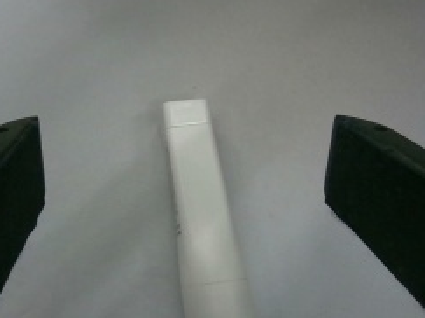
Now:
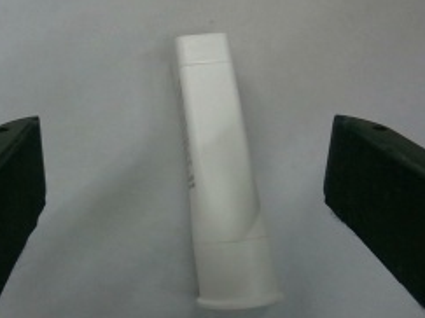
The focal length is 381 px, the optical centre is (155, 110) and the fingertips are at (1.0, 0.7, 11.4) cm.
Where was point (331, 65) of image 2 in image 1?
[300, 123]
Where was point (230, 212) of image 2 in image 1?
[213, 256]
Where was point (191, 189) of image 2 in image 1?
[178, 236]
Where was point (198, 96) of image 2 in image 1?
[182, 154]
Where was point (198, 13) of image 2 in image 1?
[182, 81]
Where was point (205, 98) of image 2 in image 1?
[188, 155]
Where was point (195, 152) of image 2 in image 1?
[180, 202]
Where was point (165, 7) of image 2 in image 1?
[153, 76]
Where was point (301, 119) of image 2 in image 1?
[275, 172]
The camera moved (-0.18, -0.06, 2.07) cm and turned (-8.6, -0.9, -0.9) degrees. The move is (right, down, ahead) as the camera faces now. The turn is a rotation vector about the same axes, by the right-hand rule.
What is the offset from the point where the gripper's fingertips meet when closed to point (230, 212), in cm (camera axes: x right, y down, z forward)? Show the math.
Same point in image 1: (213, 256)
Lens distortion: small
Corrected for the turn = (213, 256) rotated by (8.6, 0.9, 0.9) degrees = (215, 195)
Shift in y = 195 − 212 = -17 px
Pixels from centre = 195 − 110 = 85 px
Depth = (focal length × move down − pixels from centre × move ahead) ÷ shift = (381 × (-0.06) − 85 × 2.07) ÷ (-17) = (-22.86 − 175.95) ÷ (-17) = -198.81 ÷ (-17) = 11.7 cm
Right of the camera = (x − centre x) × depth ÷ focal length = (230 − 155) × 11.7 ÷ 381 = 2.3 cm
Down from the camera = (y − centre y) × depth ÷ focal length = (212 − 110) × 11.7 ÷ 381 = 3.1 cm
Offset = (right, down, depth) − fingertips = (2.3, 3.1, 11.7) − (1.0, 0.7, 11.4) = (1.3, 2.4, 0.3) cm
Between the fingers? no
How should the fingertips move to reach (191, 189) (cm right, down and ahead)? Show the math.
Same point in image 1: (178, 236)
Lens distortion: small
Corrected for the turn = (178, 236) rotated by (8.6, 0.9, 0.9) degrees = (182, 176)
Shift in y = 176 − 189 = -13 px
Pixels from centre = 176 − 110 = 66 px
Depth = (focal length × move down − pixels from centre × move ahead) ÷ shift = (381 × (-0.06) − 66 × 2.07) ÷ (-13) = (-22.86 − 136.62) ÷ (-13) = -159.48 ÷ (-13) = 12.3 cm
Right of the camera = (x − centre x) × depth ÷ focal length = (191 − 155) × 12.3 ÷ 381 = 1.2 cm
Down from the camera = (y − centre y) × depth ÷ focal length = (189 − 110) × 12.3 ÷ 381 = 2.6 cm
Offset = (right, down, depth) − fingertips = (1.2, 2.6, 12.3) − (1.0, 0.7, 11.4) = (0.2, 1.9, 0.9) cm
Between the fingers? no
